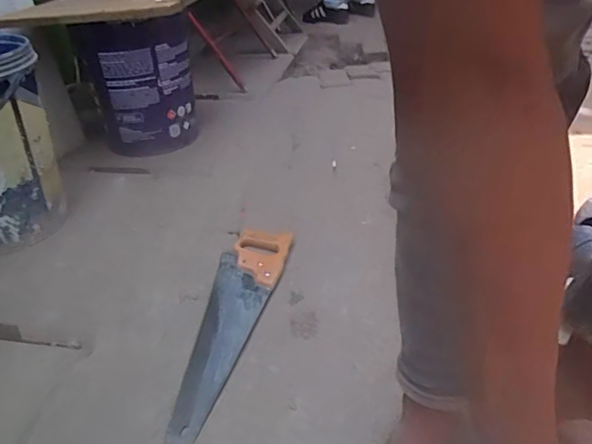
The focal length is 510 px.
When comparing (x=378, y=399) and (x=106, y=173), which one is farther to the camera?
(x=106, y=173)

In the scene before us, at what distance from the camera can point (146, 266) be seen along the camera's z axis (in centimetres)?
93.9

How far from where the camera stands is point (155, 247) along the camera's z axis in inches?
39.20

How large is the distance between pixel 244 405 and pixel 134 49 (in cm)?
87.7

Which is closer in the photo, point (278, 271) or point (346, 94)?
point (278, 271)

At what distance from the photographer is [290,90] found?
1.761 metres

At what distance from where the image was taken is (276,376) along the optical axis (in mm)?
738

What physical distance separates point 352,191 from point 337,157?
0.154m

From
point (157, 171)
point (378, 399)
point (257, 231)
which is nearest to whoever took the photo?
point (378, 399)

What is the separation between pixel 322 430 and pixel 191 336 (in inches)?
9.82

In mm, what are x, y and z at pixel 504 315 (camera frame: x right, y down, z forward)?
(120, 54, 302)

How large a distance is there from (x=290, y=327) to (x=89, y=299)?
0.350 meters

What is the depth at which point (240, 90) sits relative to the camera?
1764 millimetres

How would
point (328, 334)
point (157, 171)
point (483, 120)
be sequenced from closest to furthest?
1. point (483, 120)
2. point (328, 334)
3. point (157, 171)

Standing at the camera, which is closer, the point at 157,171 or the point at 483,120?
the point at 483,120

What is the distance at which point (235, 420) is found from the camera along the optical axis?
66.6 cm

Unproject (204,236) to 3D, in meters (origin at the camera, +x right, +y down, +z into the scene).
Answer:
(-0.190, 0.031, 1.036)

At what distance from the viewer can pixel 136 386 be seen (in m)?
0.700

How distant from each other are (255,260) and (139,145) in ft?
1.942

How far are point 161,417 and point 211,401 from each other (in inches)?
2.71

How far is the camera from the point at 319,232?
103.5 centimetres

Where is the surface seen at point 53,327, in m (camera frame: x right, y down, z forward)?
(-0.393, 0.171, 0.794)

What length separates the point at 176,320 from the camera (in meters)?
0.810
